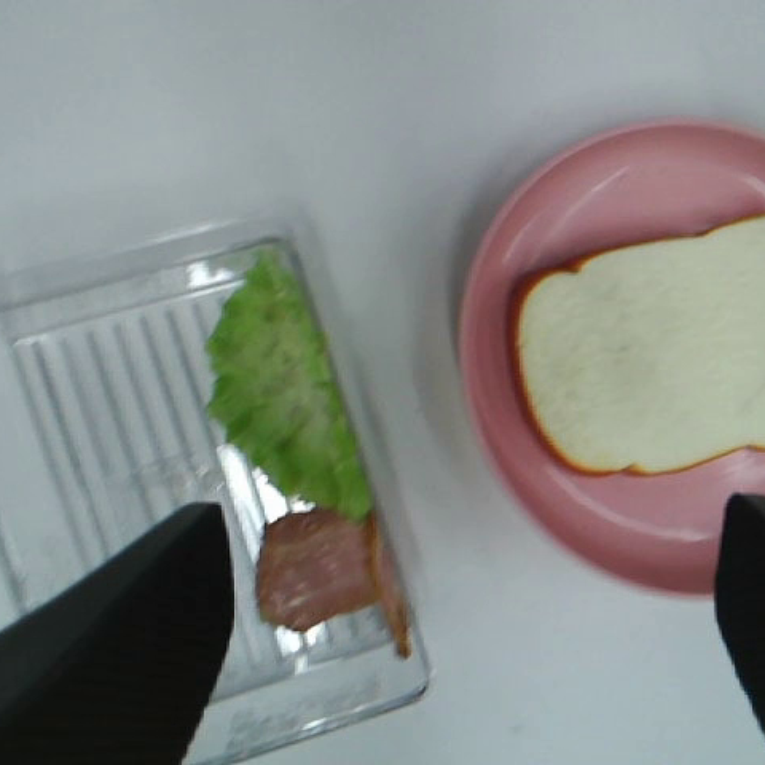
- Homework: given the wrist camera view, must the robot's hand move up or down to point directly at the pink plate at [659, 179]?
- In the gripper's camera frame, the direction toward the pink plate is up.
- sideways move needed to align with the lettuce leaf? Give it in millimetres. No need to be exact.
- The left/right gap between the gripper fingers and the lettuce leaf measures 80mm left.
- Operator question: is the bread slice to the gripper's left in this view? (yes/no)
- No.
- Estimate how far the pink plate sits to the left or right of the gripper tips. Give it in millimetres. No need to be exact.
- Centering the tool tip on the pink plate calls for a sideways translation of 89mm right.
